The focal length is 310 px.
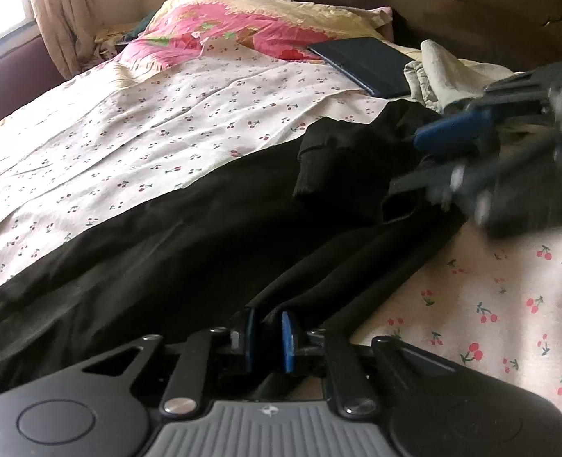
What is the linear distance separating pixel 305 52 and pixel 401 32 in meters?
0.35

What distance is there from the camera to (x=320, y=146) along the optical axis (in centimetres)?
20.7

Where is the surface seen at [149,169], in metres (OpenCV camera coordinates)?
(-0.131, -0.060, 0.283)

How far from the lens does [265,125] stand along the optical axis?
1.111ft

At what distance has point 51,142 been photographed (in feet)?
1.33

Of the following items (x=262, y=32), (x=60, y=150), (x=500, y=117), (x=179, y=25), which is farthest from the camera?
(x=179, y=25)

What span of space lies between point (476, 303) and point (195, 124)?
0.37 metres

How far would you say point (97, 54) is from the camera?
143.4 centimetres

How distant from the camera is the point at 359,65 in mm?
445

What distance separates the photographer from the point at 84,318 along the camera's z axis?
0.464 feet

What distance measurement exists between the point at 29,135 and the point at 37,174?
0.711ft

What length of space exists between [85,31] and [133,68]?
142.6 centimetres

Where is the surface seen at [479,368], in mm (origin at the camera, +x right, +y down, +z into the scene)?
(117, 79, 137)

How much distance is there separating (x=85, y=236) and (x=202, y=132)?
0.21m

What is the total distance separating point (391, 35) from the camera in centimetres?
63.0

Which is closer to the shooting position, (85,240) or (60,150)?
(85,240)

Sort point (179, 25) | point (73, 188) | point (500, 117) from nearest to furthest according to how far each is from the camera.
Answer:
point (500, 117), point (73, 188), point (179, 25)

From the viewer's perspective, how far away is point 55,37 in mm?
1211

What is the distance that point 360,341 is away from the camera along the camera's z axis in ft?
0.47

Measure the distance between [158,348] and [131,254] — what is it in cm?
11.9

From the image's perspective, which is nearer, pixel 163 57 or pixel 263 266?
pixel 263 266

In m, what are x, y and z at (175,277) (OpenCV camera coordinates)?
(-0.056, 0.026, 0.156)

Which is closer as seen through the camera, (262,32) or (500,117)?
(500,117)
